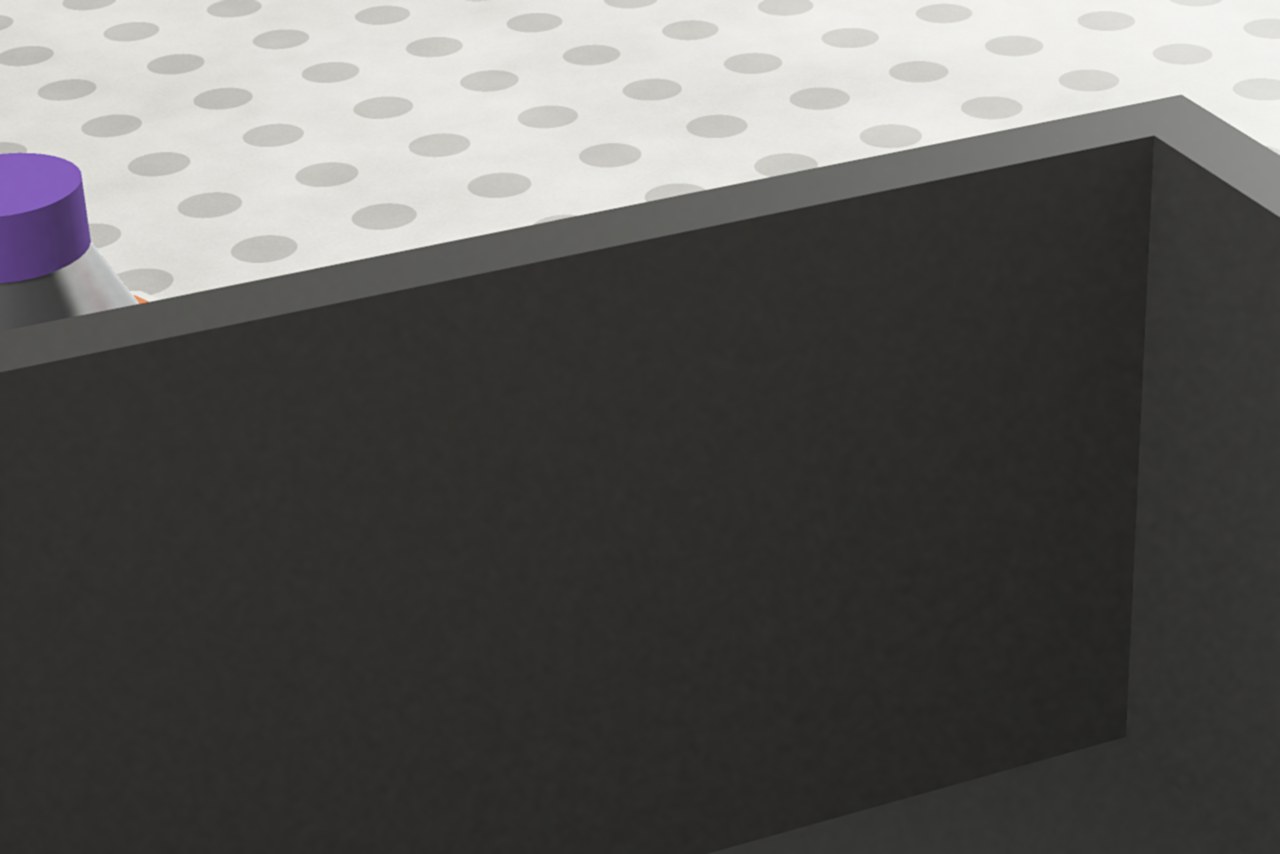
which one is more distant the surface at x=1039, y=498 or the surface at x=400, y=14 the surface at x=400, y=14
how far is it the surface at x=1098, y=198 to the surface at x=1039, y=498
[cm] Round it. 5 cm
How far is the surface at x=450, y=506 to the surface at x=0, y=605? [cm] Round it. 7 cm
